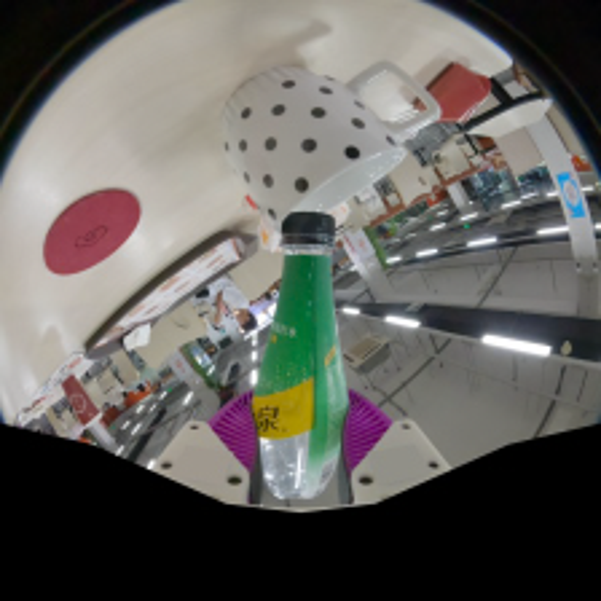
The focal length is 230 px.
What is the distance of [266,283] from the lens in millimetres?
771

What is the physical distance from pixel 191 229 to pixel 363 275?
7.290 m

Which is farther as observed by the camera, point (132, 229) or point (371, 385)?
point (371, 385)

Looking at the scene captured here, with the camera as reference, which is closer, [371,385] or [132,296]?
[132,296]

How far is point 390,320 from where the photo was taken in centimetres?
428.9

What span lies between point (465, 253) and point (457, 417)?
4.455 m

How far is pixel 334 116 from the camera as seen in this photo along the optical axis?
7.6 cm

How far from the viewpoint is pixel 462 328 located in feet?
9.318

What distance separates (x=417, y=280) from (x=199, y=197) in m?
7.131

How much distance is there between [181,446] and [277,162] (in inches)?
4.99

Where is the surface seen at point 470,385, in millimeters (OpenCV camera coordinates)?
(2687, 1366, 2798)

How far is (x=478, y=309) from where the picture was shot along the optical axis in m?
2.949

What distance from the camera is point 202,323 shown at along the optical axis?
740 millimetres

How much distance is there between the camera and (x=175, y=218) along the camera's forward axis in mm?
191

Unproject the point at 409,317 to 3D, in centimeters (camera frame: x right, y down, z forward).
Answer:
(205.5, 35.9, 416.7)

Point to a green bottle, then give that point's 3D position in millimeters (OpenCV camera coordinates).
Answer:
(301, 376), at (0, 34, 98)

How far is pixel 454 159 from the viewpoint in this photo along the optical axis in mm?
2201

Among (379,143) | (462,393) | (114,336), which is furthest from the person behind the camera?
(462,393)
